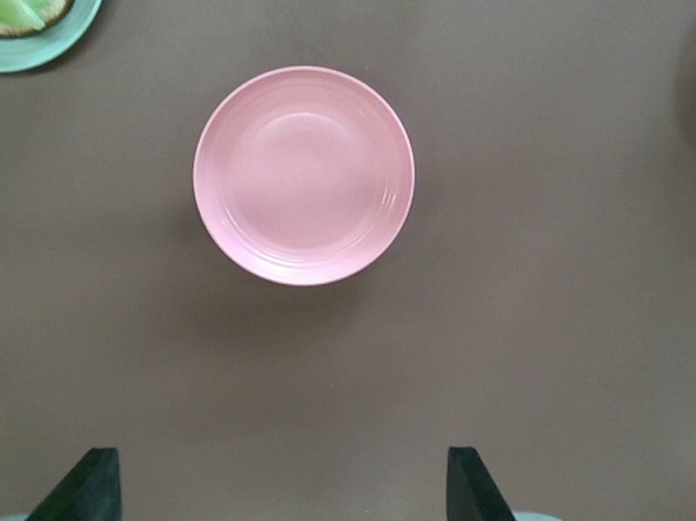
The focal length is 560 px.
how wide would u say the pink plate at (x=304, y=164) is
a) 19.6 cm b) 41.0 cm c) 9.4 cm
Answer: a)
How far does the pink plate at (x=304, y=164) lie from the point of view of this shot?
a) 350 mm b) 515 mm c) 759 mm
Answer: b)
